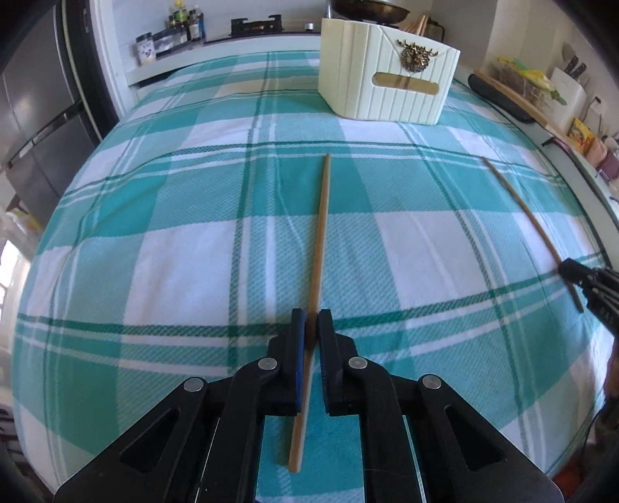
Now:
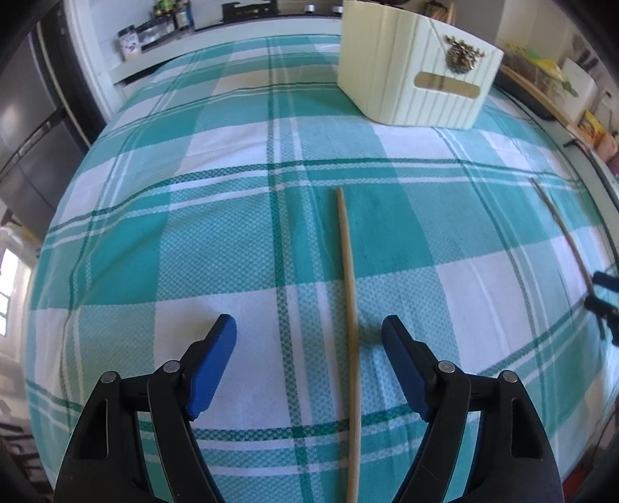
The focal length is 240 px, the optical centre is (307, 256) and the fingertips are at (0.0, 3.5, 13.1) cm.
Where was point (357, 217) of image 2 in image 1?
[310, 177]
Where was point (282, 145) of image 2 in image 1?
[260, 131]
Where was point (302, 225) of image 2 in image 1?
[264, 181]
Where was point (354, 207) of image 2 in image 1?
[309, 172]
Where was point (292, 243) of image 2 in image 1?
[254, 191]
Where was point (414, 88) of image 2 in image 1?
[373, 86]
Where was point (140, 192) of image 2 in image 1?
[148, 161]
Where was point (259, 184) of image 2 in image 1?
[238, 156]
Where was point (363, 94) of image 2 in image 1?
[333, 95]
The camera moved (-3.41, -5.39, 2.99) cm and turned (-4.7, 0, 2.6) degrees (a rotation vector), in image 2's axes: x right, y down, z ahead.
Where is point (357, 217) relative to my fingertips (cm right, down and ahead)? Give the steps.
Same point in image 1: (310, 177)
Lens distortion: small
With the camera's turn undone = (310, 177) rotated by (4.7, 0, -2.6) degrees = (306, 154)
Shift in y = 154 - 217 = -63 px
Pixels from centre = 154 - 256 = -102 px
Depth = (focal length * move down - pixels from centre * move ahead) / shift = (240 * (-5.39) - (-102) * 2.99) / (-63) = (-1293.6 - (-304.98)) / (-63) = -988.62 / (-63) = 15.7 cm
Right of the camera = (x - centre x) * depth / focal length = (357 - 307) * 15.7 / 240 = 3.3 cm
Down from the camera = (y - centre y) * depth / focal length = (217 - 256) * 15.7 / 240 = -2.6 cm
From the fingertips = (right, down, depth) - fingertips = (3.3, -2.6, 15.7) - (0.0, 3.5, 13.1) = (3.3, -6.1, 2.6) cm
Between the fingers? no
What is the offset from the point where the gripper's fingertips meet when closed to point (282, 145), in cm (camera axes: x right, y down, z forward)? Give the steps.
Same point in image 1: (260, 131)
Lens distortion: too large to triangulate
Depth by eye ≈ 18.4 cm
Right of the camera ≈ -2.1 cm
Down from the camera ≈ -9.2 cm
From the fingertips = (right, down, depth) - fingertips = (-2.1, -9.2, 18.4) - (0.0, 3.5, 13.1) = (-2.1, -12.7, 5.3) cm
Between the fingers? no
